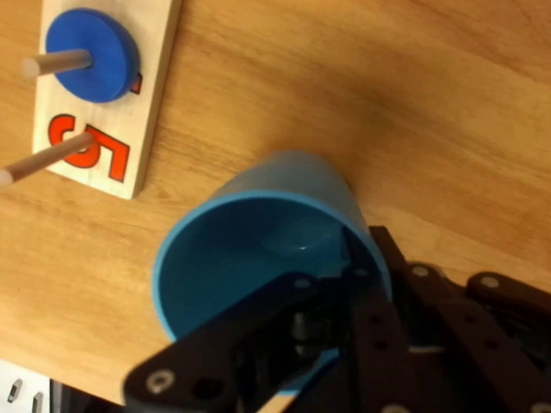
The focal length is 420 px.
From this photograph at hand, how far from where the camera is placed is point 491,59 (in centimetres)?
17.2

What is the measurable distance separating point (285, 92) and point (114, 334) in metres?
0.20

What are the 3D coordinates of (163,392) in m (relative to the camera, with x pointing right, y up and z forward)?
(-0.021, -0.035, 0.081)

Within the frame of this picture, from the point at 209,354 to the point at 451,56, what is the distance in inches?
6.09

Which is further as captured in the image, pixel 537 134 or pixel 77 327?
pixel 77 327

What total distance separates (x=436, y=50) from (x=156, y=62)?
0.401ft

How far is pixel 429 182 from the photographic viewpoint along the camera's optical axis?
7.85 inches

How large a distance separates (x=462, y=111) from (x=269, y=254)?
0.373ft

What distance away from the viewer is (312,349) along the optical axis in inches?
4.76

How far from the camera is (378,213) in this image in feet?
0.69

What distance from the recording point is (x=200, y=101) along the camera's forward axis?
0.675 ft

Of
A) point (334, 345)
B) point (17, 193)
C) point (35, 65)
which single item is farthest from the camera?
point (17, 193)

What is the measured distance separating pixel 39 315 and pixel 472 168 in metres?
0.28

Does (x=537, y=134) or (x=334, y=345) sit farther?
(x=537, y=134)

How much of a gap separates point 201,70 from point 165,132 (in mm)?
38

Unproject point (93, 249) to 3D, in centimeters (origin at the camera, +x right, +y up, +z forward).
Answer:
(-10.8, -2.6, 25.7)

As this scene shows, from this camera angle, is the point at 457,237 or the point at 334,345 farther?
the point at 457,237

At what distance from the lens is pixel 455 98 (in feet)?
0.59

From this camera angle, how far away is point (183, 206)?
23.3 cm

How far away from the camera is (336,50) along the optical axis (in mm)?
183

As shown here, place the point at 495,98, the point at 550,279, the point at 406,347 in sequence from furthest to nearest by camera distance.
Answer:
1. the point at 550,279
2. the point at 495,98
3. the point at 406,347

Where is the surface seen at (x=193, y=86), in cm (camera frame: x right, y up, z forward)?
(-3.9, 5.7, 20.3)

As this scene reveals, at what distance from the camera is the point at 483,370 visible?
0.257 feet
